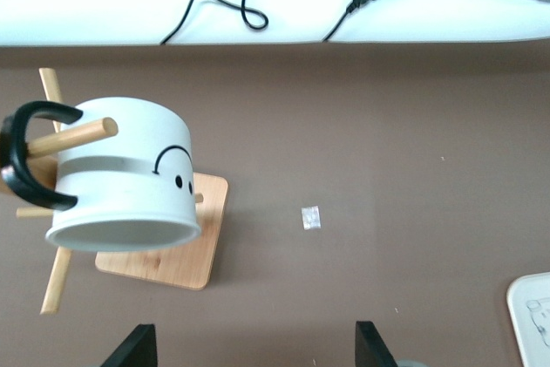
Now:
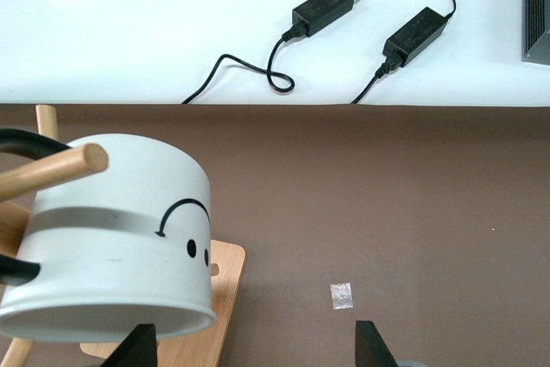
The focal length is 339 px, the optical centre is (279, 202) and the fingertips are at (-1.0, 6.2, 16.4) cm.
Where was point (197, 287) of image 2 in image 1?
[185, 208]
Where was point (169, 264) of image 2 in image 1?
[164, 193]
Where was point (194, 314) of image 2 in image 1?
[185, 227]
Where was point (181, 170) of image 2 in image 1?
[166, 123]
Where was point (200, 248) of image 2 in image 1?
[185, 181]
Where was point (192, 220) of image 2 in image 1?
[177, 161]
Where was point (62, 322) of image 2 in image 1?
[93, 234]
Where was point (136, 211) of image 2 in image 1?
[137, 157]
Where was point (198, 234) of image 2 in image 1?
[183, 171]
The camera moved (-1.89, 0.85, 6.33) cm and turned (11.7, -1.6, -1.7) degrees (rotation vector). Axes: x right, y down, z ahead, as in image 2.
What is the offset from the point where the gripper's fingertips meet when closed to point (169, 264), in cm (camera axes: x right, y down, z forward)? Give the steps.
Same point in image 1: (164, 193)
Lens distortion: small
Corrected for the turn = (164, 193) rotated by (-11.7, 1.6, 1.7) degrees = (172, 259)
Parallax in y = 259 - 264 = -5 px, too small to triangulate
Estimated depth: about 14.7 cm
Right of the camera = (x - centre x) * depth / focal length = (169 - 279) * 14.7 / 339 = -4.8 cm
Down from the camera = (y - centre y) * depth / focal length = (264 - 202) * 14.7 / 339 = 2.7 cm
From the fingertips = (right, down, depth) - fingertips = (-4.8, 2.7, 14.7) - (-1.0, 6.2, 16.4) = (-3.8, -3.5, -1.7) cm
Between the fingers? no
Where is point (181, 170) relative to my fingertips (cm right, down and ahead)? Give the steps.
Same point in image 1: (166, 123)
Lens distortion: small
Corrected for the turn = (166, 123) rotated by (-11.7, 1.6, 1.7) degrees = (181, 191)
Parallax in y = 191 - 170 = 21 px
Pixels from centre = 191 - 202 = -11 px
Depth = (focal length * move down - pixels from centre * move ahead) / parallax = (339 * 0.85 - (-11) * 6.33) / 21 = (288.15 - (-69.63)) / 21 = 357.78 / 21 = 17.0 cm
Right of the camera = (x - centre x) * depth / focal length = (181 - 279) * 17.0 / 339 = -4.9 cm
Down from the camera = (y - centre y) * depth / focal length = (170 - 202) * 17.0 / 339 = -1.6 cm
From the fingertips = (right, down, depth) - fingertips = (-4.9, -1.6, 17.0) - (-1.0, 6.2, 16.4) = (-3.9, -7.8, 0.6) cm
Between the fingers? no
